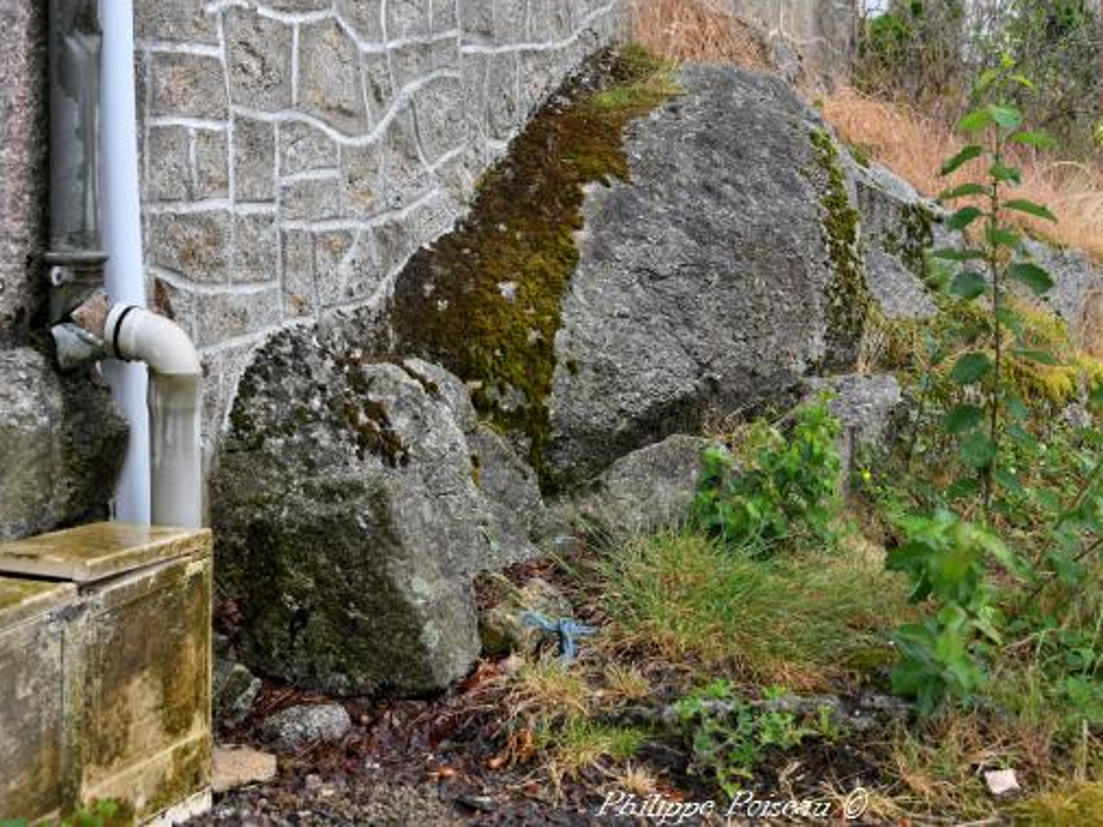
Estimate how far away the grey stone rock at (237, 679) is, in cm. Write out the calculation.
Edge pixels: (225, 637), (225, 725)
Actual span ≈ 18.4 cm
Span in pixels = 725 − 637 = 88 px
Focal length ≈ 1530 px
Distance = focal length × actual span ÷ span in pixels = 1530 × 18.4 ÷ 88 = 319.9 cm
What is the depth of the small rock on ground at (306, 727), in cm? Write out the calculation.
Edge pixels: (263, 737), (350, 714)
Actual span ≈ 18.4 cm
Span in pixels = √((350 − 263)² + (737 − 714)²) = 90 px
Distance = focal length × actual span ÷ span in pixels = 1530 × 18.4 ÷ 90 = 312.8 cm
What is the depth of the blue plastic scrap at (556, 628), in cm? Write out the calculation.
Edge pixels: (521, 611), (578, 654)
Actual span ≈ 16.4 cm
Span in pixels = √((578 − 521)² + (654 − 611)²) = 71 px
Distance = focal length × actual span ÷ span in pixels = 1530 × 16.4 ÷ 71 = 353.4 cm
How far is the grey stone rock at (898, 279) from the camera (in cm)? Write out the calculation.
Edge pixels: (877, 247), (913, 319)
Actual span ≈ 28.9 cm
Span in pixels = √((913 − 877)² + (319 − 247)²) = 80 px
Distance = focal length × actual span ÷ span in pixels = 1530 × 28.9 ÷ 80 = 552.7 cm
